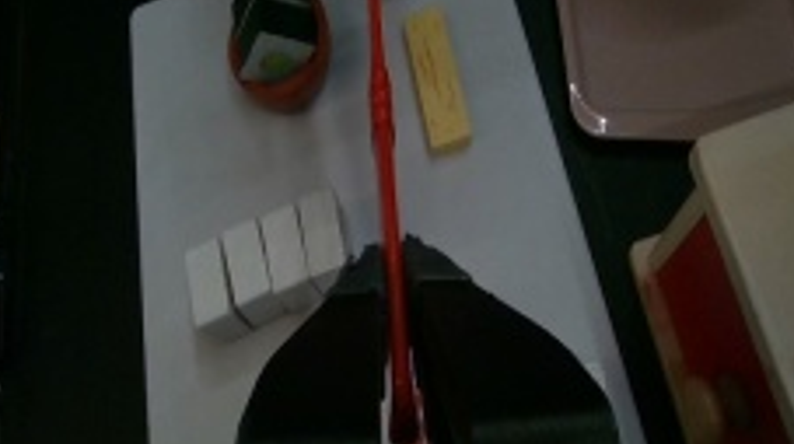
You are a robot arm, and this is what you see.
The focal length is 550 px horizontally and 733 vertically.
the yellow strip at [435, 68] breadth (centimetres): 2.4
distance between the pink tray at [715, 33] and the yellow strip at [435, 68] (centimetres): 17.2
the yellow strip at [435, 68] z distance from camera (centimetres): 35.3
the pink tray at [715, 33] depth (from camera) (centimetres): 33.5
